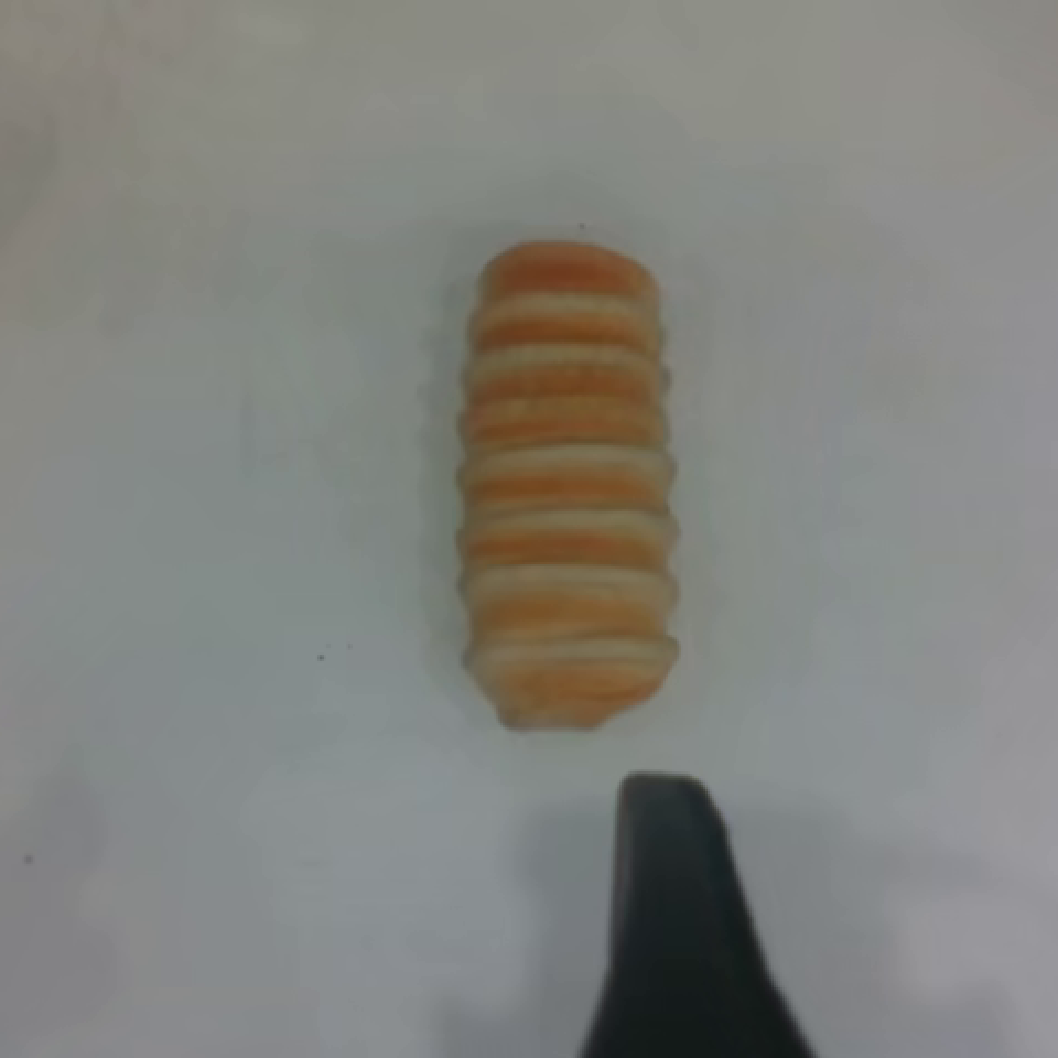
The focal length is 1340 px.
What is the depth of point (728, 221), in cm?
43.7
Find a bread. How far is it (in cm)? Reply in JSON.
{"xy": [565, 474], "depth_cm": 37.6}
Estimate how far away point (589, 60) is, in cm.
45.3
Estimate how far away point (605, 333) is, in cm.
38.5
